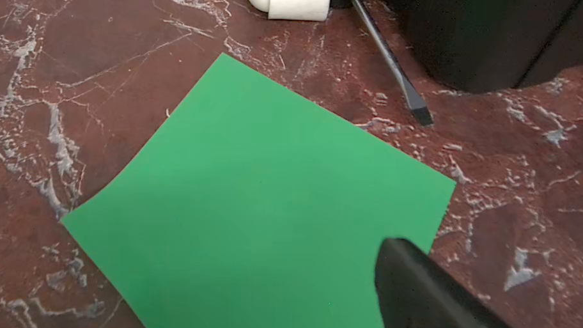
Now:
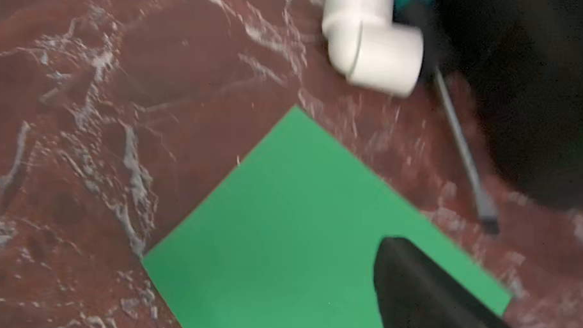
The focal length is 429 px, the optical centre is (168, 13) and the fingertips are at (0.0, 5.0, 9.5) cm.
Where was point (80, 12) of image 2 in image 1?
[3, 11]
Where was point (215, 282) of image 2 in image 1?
[148, 234]
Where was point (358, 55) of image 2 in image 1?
out of view
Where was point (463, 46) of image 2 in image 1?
out of view
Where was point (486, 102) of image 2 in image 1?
[403, 16]
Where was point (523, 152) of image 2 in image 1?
[437, 43]
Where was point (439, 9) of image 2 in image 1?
out of view
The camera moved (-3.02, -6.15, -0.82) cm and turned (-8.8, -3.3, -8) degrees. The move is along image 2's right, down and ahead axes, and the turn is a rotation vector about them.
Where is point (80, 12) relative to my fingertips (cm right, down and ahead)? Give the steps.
Same point in image 1: (3, 11)
Lens distortion: small
Without the rotation = (3, 11) rotated by (8.8, 3.3, 8) degrees = (35, -76)
Parallax in y = -76 - 12 = -88 px
Pixels from centre = -76 - 13 = -89 px
Depth = (focal length · move down - pixels from centre · move ahead) / parallax = (429 · (-6.15) - (-89) · (-0.82)) / (-88) = (-2638.35 - 72.98) / (-88) = -2711.33 / (-88) = 30.8 cm
Right of the camera = (x - centre x) · depth / focal length = (80 - 168) · 30.8 / 429 = -6.3 cm
Down from the camera = (y - centre y) · depth / focal length = (12 - 13) · 30.8 / 429 = -0.1 cm
Offset = (right, down, depth) - fingertips = (-6.3, -0.1, 30.8) - (0.0, 5.0, 9.5) = (-6.3, -5.1, 21.3) cm
Would closing now pinch that exact spot? no
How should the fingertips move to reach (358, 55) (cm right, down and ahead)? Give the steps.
Same point in image 1: out of view, so can't triangulate
Depth by eye ≈ 23.0 cm
Right of the camera ≈ 10.2 cm
Down from the camera ≈ 2.1 cm
Offset = (right, down, depth) - fingertips = (10.2, 2.1, 23.0) - (0.0, 5.0, 9.5) = (10.2, -2.9, 13.5) cm
Would closing now pinch that exact spot? no
